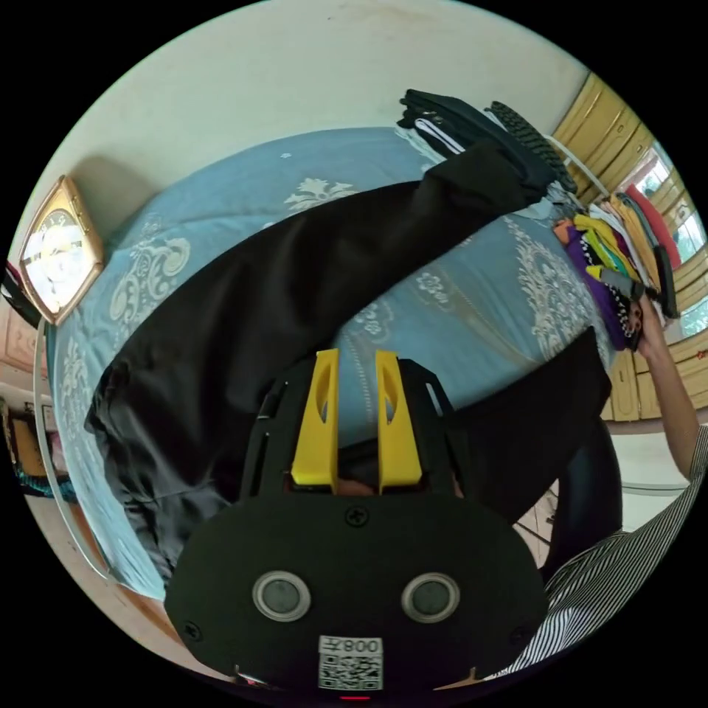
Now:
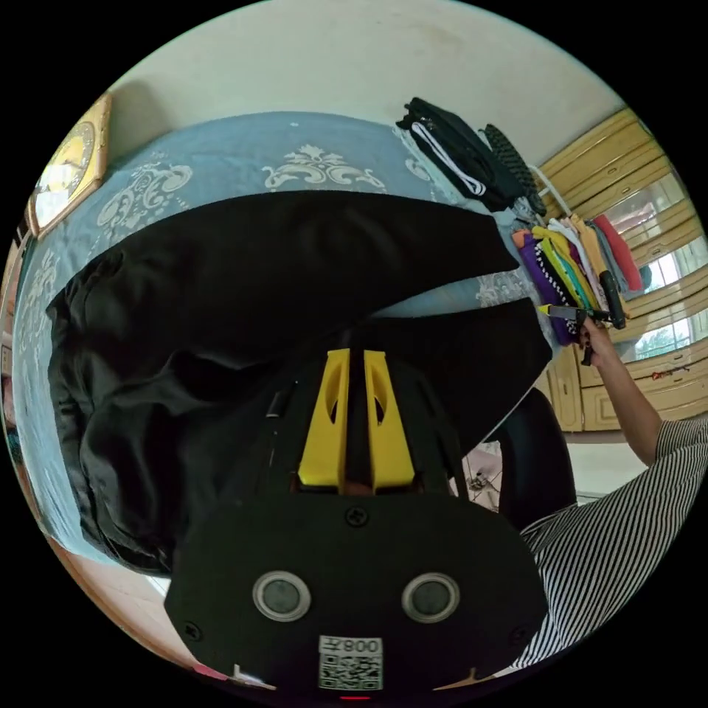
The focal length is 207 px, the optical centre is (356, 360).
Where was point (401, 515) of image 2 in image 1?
on the gripper
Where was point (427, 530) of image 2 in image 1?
on the gripper
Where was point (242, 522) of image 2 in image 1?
on the gripper
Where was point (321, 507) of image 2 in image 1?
on the gripper
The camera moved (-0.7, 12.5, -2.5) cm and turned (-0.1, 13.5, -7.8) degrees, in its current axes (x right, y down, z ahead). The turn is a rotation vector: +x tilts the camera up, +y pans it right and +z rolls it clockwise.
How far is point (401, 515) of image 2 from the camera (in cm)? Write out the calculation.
Match in image 1: it moves with the camera, so can't triangulate
Depth ≈ 4.7 cm
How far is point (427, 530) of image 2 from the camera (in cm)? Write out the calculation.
Match in image 1: it moves with the camera, so can't triangulate
Depth ≈ 4.3 cm
